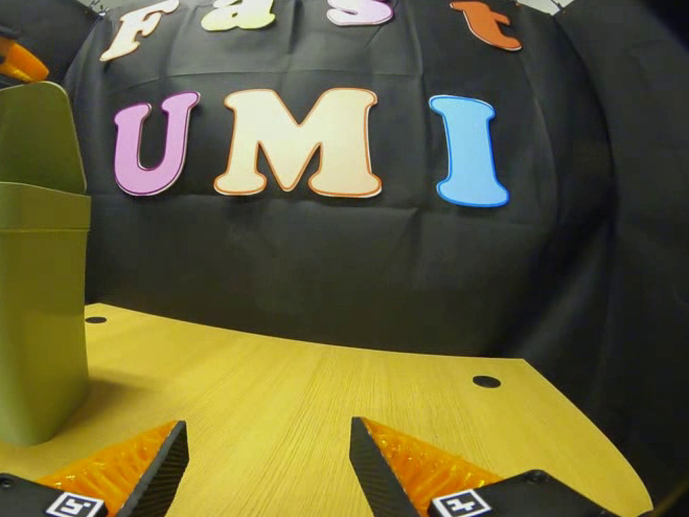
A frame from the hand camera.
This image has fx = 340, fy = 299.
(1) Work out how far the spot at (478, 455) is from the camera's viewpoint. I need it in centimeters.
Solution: Looks like 31.3 cm.
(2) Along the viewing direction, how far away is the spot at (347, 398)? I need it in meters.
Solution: Estimated at 0.464 m.
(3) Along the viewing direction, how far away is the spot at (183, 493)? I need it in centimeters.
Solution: The camera is 19.7 cm from the spot at (183, 493).
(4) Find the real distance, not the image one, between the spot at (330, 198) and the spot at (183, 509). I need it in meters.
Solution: They're about 0.655 m apart.
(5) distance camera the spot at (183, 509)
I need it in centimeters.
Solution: It's about 17.5 cm away.
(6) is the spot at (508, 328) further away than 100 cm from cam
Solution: No
